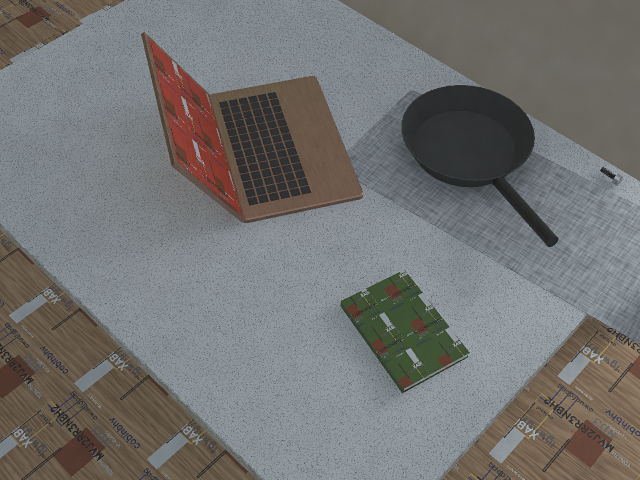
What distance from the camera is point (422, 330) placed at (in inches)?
51.13

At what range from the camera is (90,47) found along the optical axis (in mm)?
1713

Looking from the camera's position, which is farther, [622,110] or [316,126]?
[622,110]

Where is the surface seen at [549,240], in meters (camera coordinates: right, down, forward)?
(0.365, 0.001, 1.335)

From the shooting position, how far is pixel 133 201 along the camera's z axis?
1.469m

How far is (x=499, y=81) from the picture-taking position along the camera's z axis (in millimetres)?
2104

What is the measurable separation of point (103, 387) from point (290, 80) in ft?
3.065

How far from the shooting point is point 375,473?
117.5 centimetres

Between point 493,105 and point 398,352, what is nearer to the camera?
point 398,352

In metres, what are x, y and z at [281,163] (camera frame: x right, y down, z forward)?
(-0.069, -0.137, 1.508)

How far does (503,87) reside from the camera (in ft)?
6.910

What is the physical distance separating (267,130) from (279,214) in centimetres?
19.7

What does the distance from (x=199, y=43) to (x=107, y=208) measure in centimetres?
45.4

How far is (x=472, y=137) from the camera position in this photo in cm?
156.1

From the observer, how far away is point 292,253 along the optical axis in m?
1.403

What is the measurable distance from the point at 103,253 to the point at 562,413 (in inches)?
47.81

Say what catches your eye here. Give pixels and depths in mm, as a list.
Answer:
- laptop (253,142): 1538 mm
- pan (473,142): 1554 mm

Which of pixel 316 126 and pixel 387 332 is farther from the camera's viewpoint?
pixel 316 126
